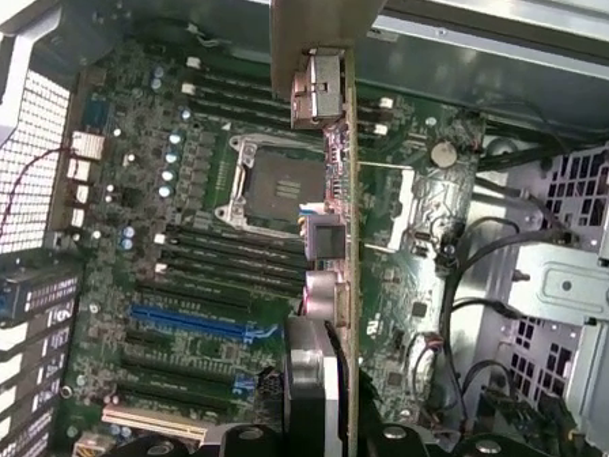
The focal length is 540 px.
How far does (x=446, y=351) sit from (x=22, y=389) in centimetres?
30.3

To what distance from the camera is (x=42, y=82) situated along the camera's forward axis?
32.5 cm

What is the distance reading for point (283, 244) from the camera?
0.415m

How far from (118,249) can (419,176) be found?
23.9 centimetres

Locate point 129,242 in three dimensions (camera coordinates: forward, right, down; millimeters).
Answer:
(404, -133, 11)

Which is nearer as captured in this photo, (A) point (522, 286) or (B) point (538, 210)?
(A) point (522, 286)

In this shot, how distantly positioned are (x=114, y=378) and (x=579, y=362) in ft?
1.102

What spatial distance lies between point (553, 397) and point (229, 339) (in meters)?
0.232

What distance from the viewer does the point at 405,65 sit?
345 mm

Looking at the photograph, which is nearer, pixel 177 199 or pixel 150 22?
pixel 150 22

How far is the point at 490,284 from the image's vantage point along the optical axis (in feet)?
1.434

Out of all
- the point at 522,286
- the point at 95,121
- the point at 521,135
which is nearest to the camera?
the point at 522,286

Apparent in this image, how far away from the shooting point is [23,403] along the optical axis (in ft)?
1.136

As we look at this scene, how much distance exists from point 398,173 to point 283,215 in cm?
9.6

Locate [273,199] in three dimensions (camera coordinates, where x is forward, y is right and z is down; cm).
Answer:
(41.3, -2.4, -2.2)

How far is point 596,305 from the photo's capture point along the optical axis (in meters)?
0.347

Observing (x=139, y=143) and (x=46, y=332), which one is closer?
(x=46, y=332)

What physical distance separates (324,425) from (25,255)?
0.303 m

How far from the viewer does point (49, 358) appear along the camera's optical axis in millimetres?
377

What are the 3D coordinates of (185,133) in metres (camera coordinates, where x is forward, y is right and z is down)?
(0.410, -0.092, -0.073)

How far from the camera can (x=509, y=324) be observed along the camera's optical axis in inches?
17.26

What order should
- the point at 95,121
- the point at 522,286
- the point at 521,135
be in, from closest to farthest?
1. the point at 522,286
2. the point at 95,121
3. the point at 521,135

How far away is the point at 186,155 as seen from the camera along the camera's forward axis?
41.1 cm
